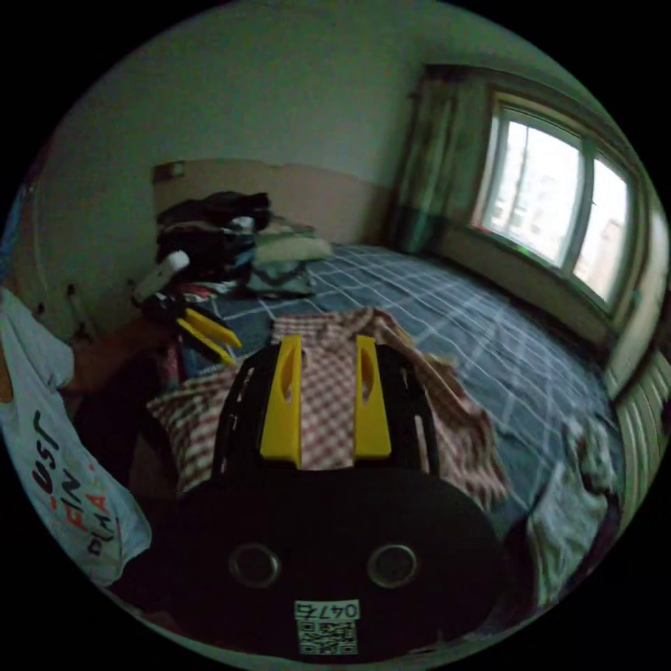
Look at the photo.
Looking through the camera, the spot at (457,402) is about 52.5 cm away.
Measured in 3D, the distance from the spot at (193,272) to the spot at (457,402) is 118.9 cm.
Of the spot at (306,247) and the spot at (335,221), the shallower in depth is the spot at (306,247).
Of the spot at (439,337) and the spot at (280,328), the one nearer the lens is the spot at (280,328).
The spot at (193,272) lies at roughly 75.0 cm from the camera.
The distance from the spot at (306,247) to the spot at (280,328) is 78.6 cm.
